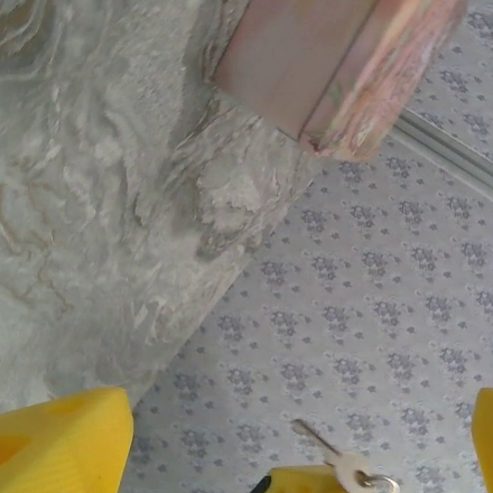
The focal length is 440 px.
* **jaw tip to the small silver key at (341, 459) distance:** 5 cm
